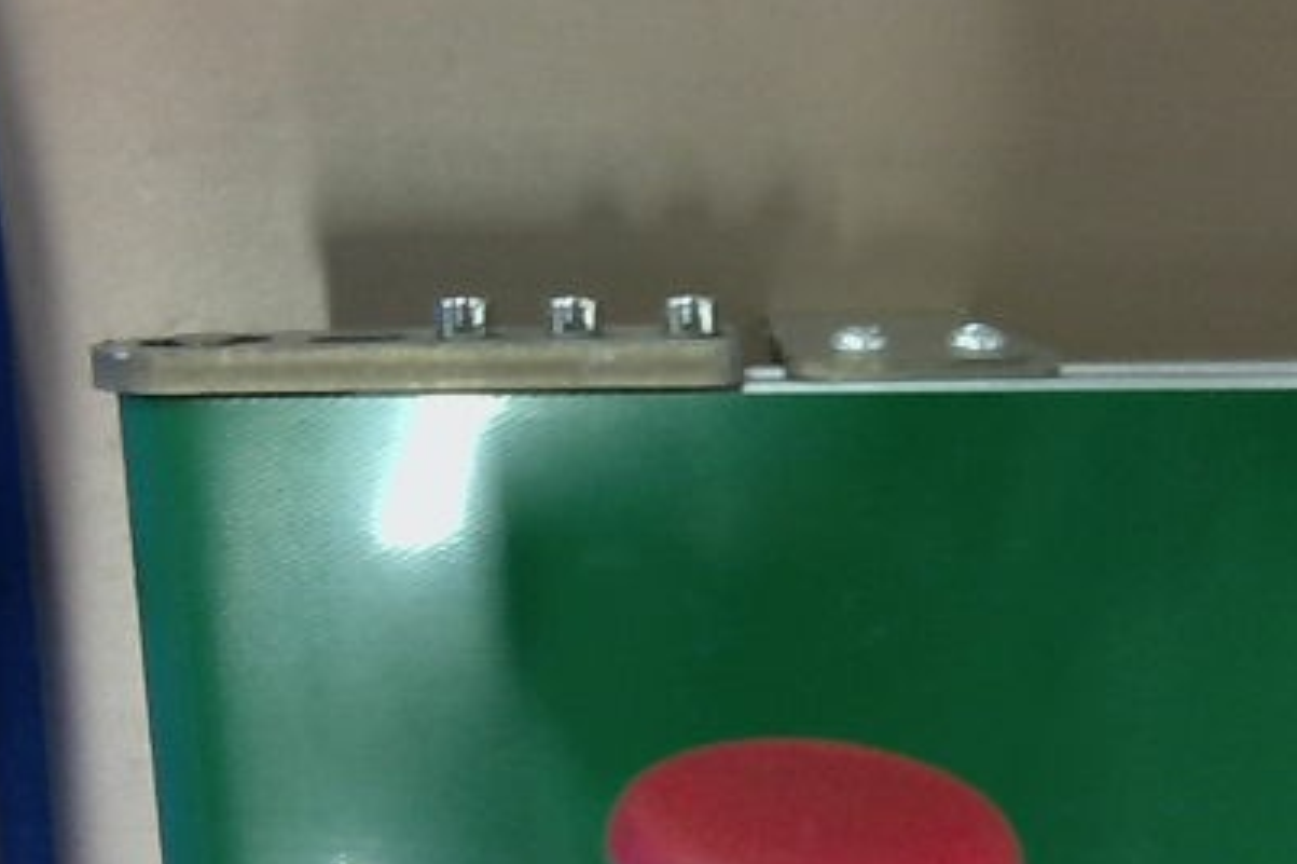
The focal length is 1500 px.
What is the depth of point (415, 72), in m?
0.244
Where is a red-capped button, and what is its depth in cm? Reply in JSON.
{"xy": [826, 849], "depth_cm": 14.3}
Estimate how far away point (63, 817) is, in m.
0.271
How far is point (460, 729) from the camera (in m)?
0.192
